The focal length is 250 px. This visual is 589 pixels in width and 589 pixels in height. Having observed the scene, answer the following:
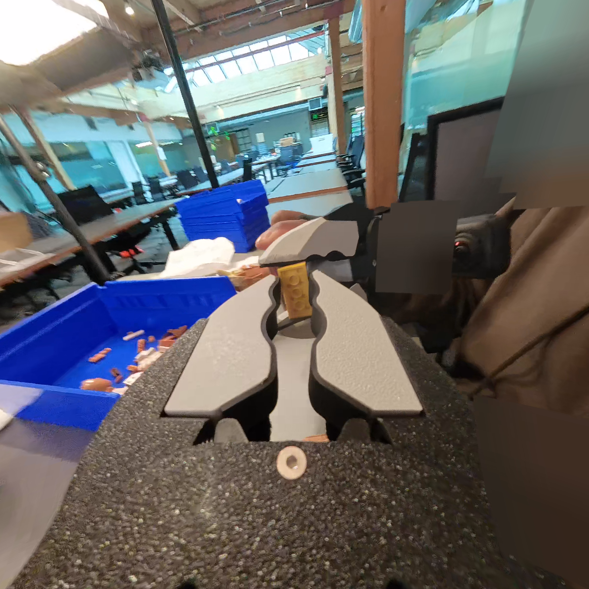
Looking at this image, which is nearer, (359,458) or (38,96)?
(359,458)

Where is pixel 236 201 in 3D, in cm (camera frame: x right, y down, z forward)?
(-20.1, -32.3, 85.5)

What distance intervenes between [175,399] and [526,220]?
1.289ft

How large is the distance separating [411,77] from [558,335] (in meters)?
5.599

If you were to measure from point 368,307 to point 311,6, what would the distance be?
6.619 m

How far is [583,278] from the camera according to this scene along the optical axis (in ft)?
0.671

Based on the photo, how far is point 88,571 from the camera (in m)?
0.037

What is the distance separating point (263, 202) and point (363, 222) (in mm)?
875

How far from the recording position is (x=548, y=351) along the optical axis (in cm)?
21.1

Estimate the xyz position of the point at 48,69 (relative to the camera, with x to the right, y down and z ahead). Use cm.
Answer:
(-57.3, -52.4, 57.5)

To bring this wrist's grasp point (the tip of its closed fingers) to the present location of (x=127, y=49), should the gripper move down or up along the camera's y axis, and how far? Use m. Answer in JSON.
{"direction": "up", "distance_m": 0.532}

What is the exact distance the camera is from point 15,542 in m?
0.218

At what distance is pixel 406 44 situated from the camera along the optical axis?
425.6 centimetres

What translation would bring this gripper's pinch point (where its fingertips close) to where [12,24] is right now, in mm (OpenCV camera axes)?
(-507, -477, 300)

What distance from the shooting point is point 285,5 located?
4.367 m

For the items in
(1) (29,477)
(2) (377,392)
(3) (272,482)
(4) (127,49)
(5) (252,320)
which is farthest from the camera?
(4) (127,49)

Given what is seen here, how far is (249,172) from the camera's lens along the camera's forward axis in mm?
4210

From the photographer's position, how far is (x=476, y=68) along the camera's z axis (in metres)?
2.651

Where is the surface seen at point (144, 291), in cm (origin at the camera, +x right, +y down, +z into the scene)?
(-26.1, -0.5, 42.8)

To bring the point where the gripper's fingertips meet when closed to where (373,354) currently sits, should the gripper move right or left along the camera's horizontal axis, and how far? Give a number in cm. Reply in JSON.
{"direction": "right", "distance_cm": 2.6}

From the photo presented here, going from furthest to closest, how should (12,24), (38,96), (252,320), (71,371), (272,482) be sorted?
(38,96), (12,24), (71,371), (252,320), (272,482)

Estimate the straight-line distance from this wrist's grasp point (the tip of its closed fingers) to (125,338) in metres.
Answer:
0.438

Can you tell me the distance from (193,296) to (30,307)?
12.305 ft

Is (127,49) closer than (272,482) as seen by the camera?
No

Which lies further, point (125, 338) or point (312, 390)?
point (125, 338)

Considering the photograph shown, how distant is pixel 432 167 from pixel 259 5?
5.580 meters

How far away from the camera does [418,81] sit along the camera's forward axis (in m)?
3.890
